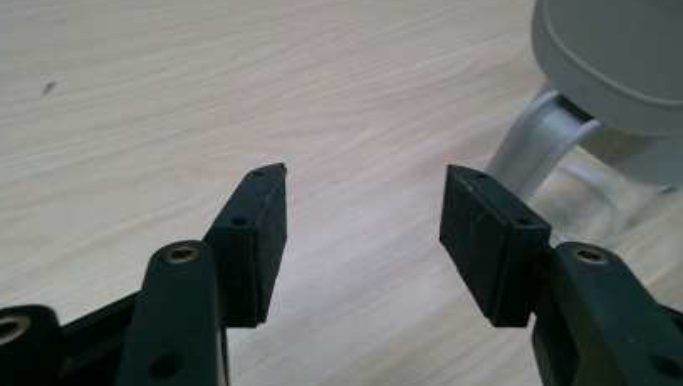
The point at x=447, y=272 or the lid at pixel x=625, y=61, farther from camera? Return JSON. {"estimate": "point at x=447, y=272"}
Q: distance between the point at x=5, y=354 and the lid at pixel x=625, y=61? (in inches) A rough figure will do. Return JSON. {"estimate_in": 6}
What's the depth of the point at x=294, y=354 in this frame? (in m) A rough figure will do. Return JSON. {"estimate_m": 0.16}
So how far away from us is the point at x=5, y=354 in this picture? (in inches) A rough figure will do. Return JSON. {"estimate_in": 2}
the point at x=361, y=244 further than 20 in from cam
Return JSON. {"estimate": false}
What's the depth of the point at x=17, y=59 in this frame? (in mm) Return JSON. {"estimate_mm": 287}
